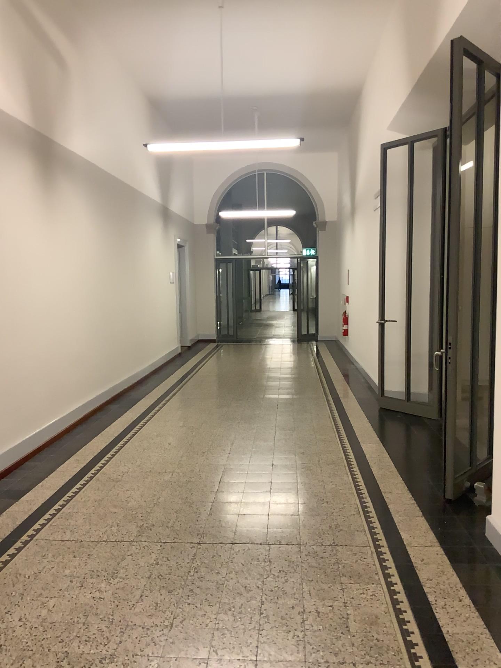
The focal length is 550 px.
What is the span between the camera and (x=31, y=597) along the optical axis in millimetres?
2707

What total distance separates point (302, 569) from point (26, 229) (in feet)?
12.0

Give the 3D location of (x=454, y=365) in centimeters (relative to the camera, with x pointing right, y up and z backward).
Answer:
(140, -27, -381)

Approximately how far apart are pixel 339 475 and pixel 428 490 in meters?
0.67

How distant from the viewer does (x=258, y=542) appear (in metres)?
3.24

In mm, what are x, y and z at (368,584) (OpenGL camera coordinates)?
(596, -1298, -2791)

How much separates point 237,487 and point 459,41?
3.60m

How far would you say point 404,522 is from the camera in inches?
137

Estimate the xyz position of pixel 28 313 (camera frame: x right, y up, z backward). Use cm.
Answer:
(-197, 12, -495)

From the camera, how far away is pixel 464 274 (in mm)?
3744

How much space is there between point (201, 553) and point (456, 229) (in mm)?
2653

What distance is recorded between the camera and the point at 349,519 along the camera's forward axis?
355 centimetres

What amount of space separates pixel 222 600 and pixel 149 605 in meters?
0.35

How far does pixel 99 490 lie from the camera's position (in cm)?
404

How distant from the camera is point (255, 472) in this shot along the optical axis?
4395 mm

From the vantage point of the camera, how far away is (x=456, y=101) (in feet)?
13.2

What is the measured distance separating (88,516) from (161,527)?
1.72 ft

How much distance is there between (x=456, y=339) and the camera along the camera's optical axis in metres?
3.79
